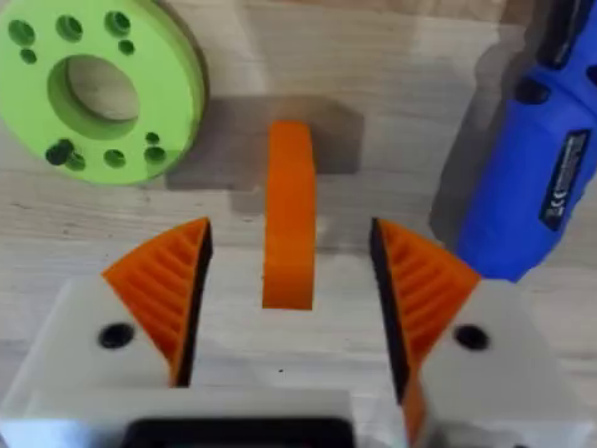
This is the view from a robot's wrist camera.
[request] If you stretched a string from point (312, 345) straight to point (108, 21), how long would it be (mm)?
[reply] 239 millimeters.
[request] farther from camera: point (525, 225) than point (312, 345)? Answer yes or no.
[reply] No.
[request] How far is point (108, 21) from where the picture was taken (mm)?
[reply] 173 millimeters.
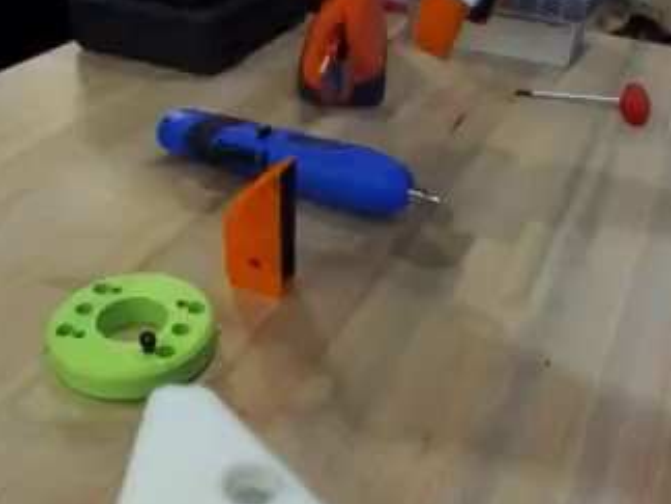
[request] If you stretched a string from point (572, 347) straight to point (266, 254), how long would it be (mm)?
[reply] 188 millimeters.
[request] How far is point (338, 169) from where the picture was taken (mm)?
[reply] 528 millimeters.
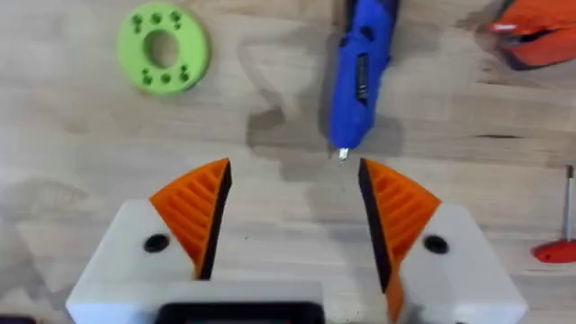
[request] If you stretched a string from point (51, 263) straight to point (234, 54), how long would it be (mm)?
[reply] 342 millimeters.
[request] How far is point (283, 25) from where the picture was taken (mm)?
[reply] 348 millimeters.
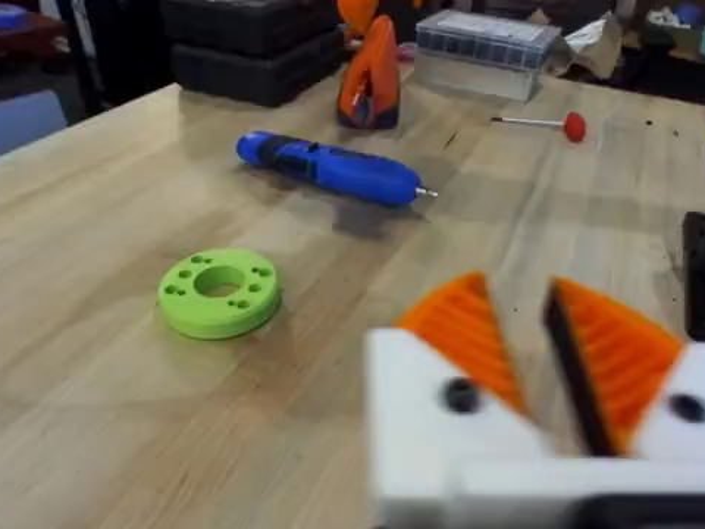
[request] If you stretched a string from point (316, 160) straight to point (306, 288), how long would it be (mm)?
[reply] 163 millimeters.
[request] How far is point (306, 288) from where the picture was taken (mm)?
[reply] 439 millimeters.
